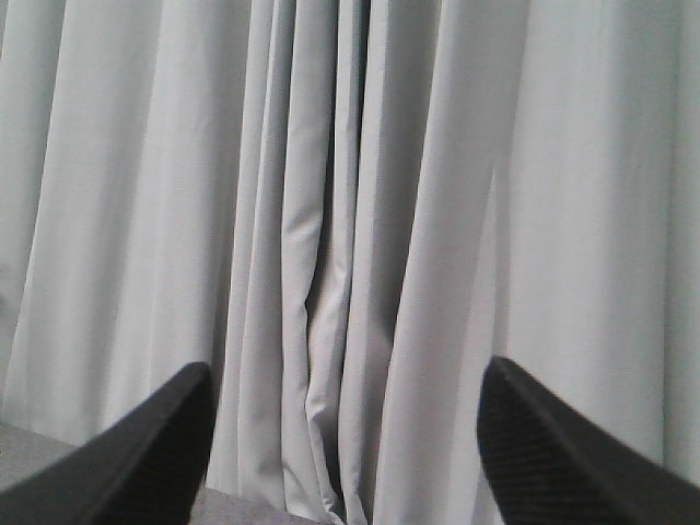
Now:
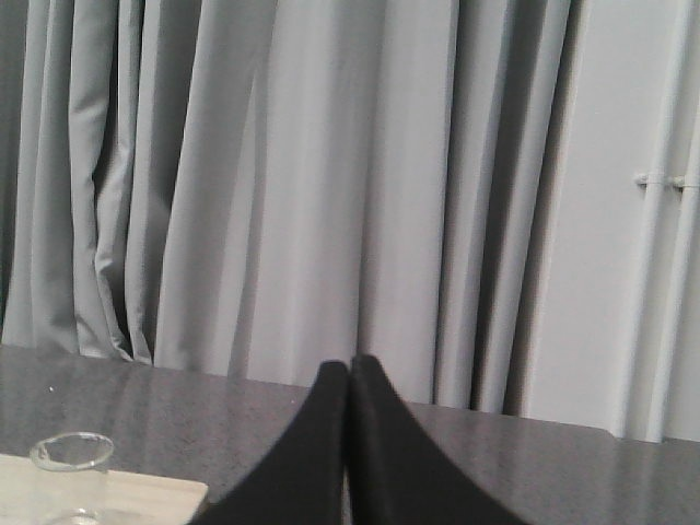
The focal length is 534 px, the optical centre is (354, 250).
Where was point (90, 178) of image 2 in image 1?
[302, 307]
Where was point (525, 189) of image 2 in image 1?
out of view
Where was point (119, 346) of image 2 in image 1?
[332, 509]
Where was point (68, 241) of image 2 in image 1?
[277, 375]
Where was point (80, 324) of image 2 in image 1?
[287, 473]
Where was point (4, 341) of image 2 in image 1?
[208, 485]
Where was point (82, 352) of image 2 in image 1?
[289, 509]
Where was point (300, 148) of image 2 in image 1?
[561, 263]
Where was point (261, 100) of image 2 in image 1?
[502, 201]
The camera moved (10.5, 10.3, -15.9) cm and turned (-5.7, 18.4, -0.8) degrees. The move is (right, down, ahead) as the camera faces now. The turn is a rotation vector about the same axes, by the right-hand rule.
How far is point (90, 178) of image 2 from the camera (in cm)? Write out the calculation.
Match in image 1: (302, 307)
Lens distortion: small
With the camera's turn undone = (302, 307) rotated by (5.7, -18.4, 0.8) degrees = (117, 254)
Shift in y = 254 - 178 = 76 px
Pixels from centre = 254 - 250 = 4 px
Depth = (focal length × move down - pixels from centre × move ahead) / shift = (534 × 10.3 - 4 × (-15.9)) / 76 = (5500.2 - (-63.6)) / 76 = 5563.8 / 76 = 73.2 cm
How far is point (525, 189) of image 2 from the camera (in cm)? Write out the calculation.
Match in image 1: out of view, so can't triangulate
Depth by eye ≈ 74.2 cm
